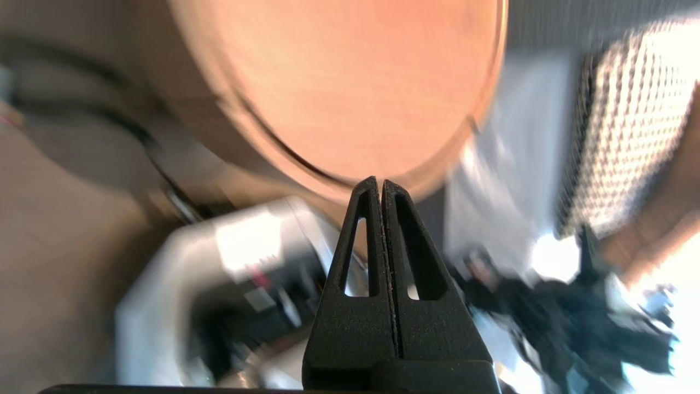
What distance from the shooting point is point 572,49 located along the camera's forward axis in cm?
60.3

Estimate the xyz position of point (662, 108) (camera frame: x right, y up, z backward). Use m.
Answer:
(0.543, 0.160, -0.614)

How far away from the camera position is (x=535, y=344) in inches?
21.34

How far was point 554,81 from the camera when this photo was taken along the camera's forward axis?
2.174 ft

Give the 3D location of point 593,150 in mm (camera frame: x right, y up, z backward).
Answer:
(433, 88, -631)

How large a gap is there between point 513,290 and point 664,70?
1.459ft

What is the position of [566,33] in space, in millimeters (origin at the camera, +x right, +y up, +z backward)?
(368, 285, -602)

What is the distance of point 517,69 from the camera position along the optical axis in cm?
69.4

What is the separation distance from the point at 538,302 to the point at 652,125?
0.386 m

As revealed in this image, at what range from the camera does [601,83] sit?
0.584 metres

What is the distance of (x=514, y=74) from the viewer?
2.295ft

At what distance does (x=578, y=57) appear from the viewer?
607 mm

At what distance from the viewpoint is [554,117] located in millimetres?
685

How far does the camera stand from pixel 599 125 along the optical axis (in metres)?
0.611
